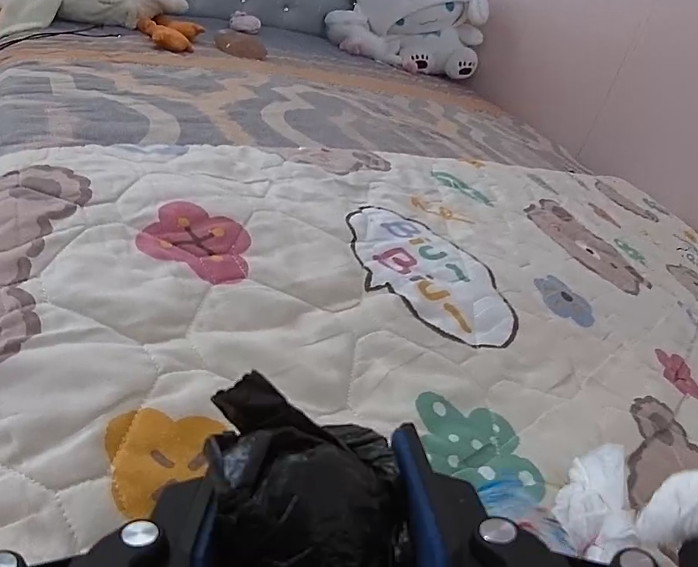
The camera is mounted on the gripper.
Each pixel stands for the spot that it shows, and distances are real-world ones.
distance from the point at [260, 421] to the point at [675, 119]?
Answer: It comes to 179.8 centimeters.
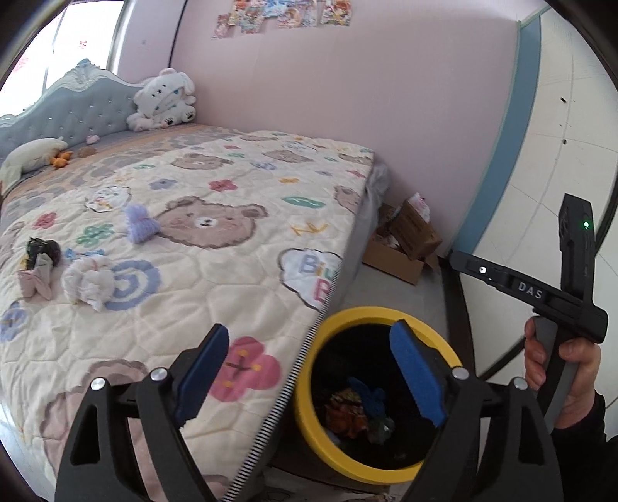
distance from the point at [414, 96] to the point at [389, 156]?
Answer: It comes to 47.1 centimeters.
